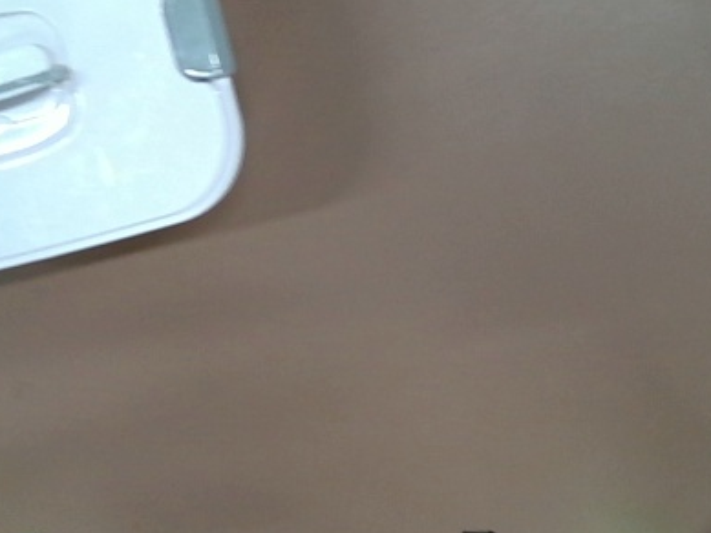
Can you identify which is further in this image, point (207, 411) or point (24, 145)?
point (207, 411)

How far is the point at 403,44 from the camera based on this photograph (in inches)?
23.85

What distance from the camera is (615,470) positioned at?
673 millimetres

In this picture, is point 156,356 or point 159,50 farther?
point 156,356

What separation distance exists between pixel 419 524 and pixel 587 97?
1.394 ft

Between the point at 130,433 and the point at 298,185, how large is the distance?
302 millimetres

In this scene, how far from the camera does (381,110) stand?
0.617 meters

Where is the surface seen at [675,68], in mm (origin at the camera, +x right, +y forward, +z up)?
(260, 601, 161)

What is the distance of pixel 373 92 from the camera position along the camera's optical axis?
61.4cm

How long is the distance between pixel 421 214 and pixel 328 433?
0.228m

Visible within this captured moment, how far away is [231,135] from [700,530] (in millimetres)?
570

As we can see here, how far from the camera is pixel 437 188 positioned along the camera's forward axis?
62.8cm

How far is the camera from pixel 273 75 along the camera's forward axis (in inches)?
24.21

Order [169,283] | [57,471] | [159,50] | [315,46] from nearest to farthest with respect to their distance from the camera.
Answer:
1. [159,50]
2. [315,46]
3. [169,283]
4. [57,471]

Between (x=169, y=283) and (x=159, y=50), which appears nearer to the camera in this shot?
(x=159, y=50)

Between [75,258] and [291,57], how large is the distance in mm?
275

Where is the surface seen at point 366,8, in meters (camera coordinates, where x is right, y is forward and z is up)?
(0.008, 0.601, 0.216)

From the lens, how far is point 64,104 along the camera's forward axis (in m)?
0.474

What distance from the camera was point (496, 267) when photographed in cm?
64.0

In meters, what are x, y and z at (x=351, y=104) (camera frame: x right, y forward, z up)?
(-0.004, 0.617, 0.139)

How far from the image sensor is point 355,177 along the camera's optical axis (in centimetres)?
63.0

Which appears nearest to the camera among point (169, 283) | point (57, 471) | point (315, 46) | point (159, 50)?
point (159, 50)

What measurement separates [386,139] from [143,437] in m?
0.375
